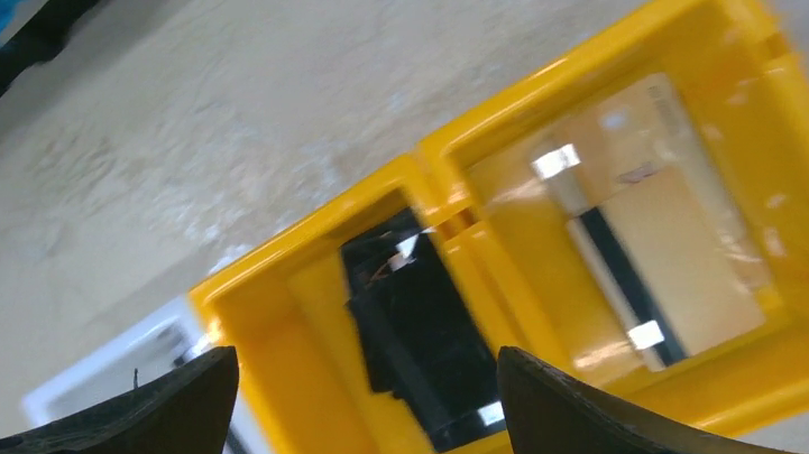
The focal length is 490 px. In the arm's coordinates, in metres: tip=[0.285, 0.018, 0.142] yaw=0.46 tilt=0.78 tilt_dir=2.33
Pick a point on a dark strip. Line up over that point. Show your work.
Dark strip: pixel (637, 296)
Going straight down, the gripper lands at: (427, 309)
Gap right in the image ≈ 0.102 m
Gap up in the image ≈ 0.008 m
Image right, in the arm's axes = (cos(yaw), sin(yaw)) = (cos(0.46), sin(0.46)) = (0.896, 0.444)
Image up, in the arm's axes = (-sin(yaw), cos(yaw)) = (-0.444, 0.896)
Move = gap right × image right + gap up × image up = 0.102 × (0.896, 0.444) + 0.008 × (-0.444, 0.896) = (0.088, 0.052) m
New position = tip + move = (0.285, 0.018) + (0.088, 0.052) = (0.373, 0.070) m
Distance to move = √(0.088² + 0.052²) = 0.102 m
Lined up to begin with (within 0.02 m)? 0.102 ≥ 0.02, so no
